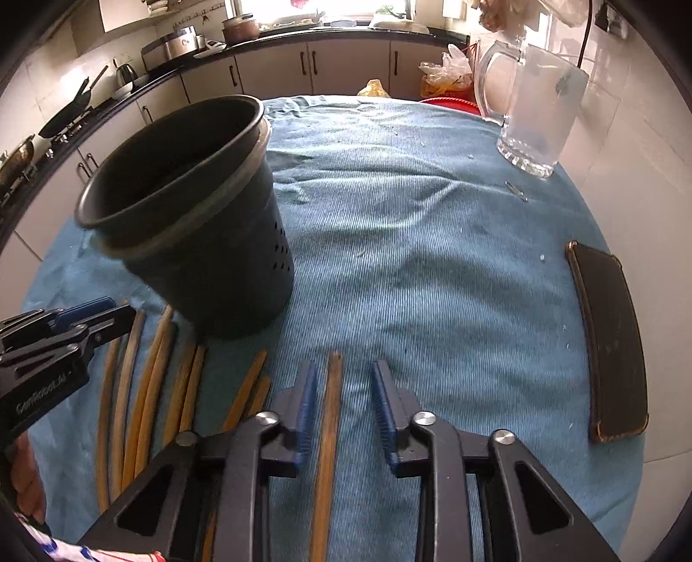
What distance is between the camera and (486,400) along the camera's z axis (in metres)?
0.118

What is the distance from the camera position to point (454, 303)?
0.146m

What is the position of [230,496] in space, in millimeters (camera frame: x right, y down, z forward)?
(-26, 47, 46)

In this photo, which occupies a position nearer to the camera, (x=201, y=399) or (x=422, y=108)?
(x=201, y=399)

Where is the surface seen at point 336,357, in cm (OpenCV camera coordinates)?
(-0.2, 3.0, 13.4)

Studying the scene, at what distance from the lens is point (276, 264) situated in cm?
12.2

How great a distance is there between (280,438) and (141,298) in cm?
15.9

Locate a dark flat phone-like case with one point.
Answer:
[610,342]

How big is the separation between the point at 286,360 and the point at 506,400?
0.122 meters

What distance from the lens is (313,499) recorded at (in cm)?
9.9

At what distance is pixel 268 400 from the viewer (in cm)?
12.4

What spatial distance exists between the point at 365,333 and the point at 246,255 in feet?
0.242

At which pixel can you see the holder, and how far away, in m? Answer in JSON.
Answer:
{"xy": [195, 242], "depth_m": 0.074}

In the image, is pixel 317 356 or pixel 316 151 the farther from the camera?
pixel 316 151

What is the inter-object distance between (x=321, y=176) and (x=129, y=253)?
6.90 inches

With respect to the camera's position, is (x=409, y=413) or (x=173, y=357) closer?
(x=409, y=413)

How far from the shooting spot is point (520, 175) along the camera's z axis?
0.216 metres

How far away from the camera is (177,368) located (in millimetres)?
132

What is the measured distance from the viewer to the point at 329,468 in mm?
107

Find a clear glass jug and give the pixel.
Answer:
(536, 117)
